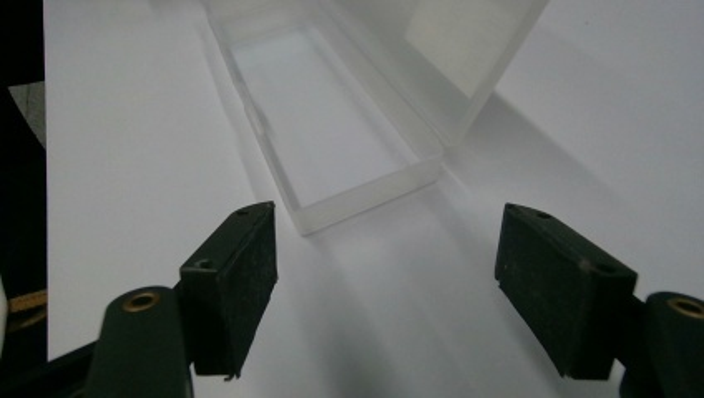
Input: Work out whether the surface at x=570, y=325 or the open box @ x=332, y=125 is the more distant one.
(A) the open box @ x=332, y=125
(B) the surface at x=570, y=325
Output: (A)
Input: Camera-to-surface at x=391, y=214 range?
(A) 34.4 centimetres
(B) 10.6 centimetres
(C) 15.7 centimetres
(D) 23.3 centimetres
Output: (C)
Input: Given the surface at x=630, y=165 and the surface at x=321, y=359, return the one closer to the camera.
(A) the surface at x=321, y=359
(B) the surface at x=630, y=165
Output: (A)
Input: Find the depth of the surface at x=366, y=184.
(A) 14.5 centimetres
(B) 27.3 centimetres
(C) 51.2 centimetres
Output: (A)
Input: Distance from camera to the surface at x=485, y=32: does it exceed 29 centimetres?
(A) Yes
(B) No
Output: (B)
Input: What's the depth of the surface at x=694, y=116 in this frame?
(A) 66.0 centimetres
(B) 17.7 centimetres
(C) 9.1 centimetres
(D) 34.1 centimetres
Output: (B)
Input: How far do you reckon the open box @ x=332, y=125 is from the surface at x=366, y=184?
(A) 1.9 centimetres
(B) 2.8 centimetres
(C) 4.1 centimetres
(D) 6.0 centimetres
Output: (D)
